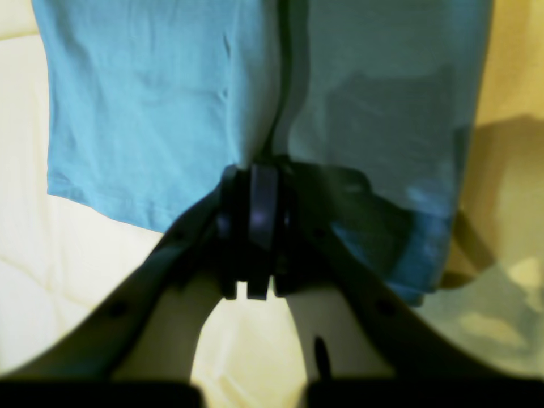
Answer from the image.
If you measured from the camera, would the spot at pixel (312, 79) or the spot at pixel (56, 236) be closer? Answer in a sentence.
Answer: Between the spot at pixel (312, 79) and the spot at pixel (56, 236), the one more in the foreground is the spot at pixel (312, 79).
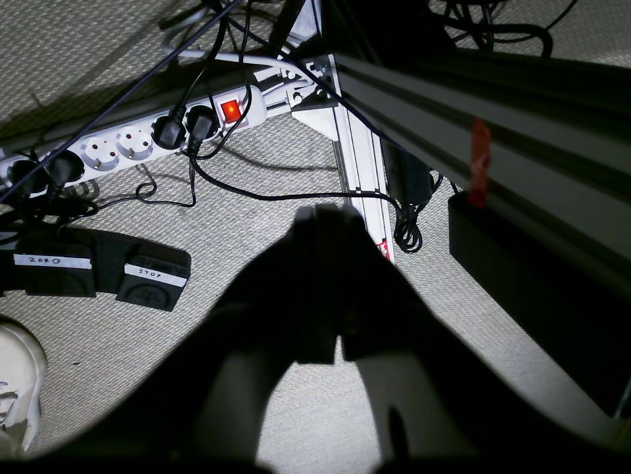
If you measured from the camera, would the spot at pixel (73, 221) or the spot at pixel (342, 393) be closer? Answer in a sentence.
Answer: Between the spot at pixel (73, 221) and the spot at pixel (342, 393), the one more in the foreground is the spot at pixel (73, 221).
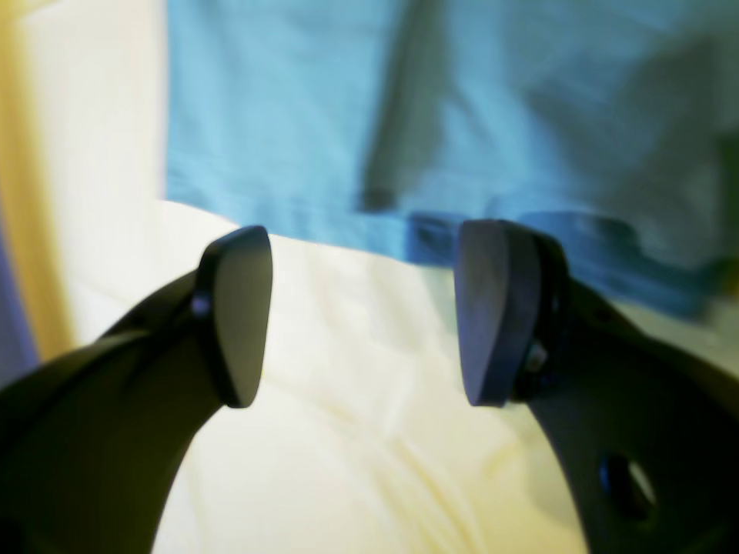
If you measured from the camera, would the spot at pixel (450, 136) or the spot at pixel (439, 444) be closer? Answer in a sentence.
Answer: Between the spot at pixel (450, 136) and the spot at pixel (439, 444), the one more in the foreground is the spot at pixel (450, 136).
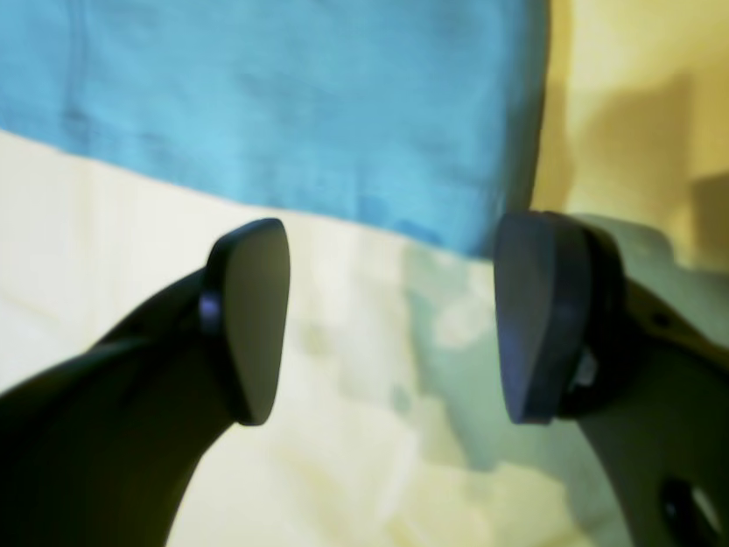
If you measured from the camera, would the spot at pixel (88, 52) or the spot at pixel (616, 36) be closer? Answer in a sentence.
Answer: Between the spot at pixel (88, 52) and the spot at pixel (616, 36), the one more in the foreground is the spot at pixel (616, 36).
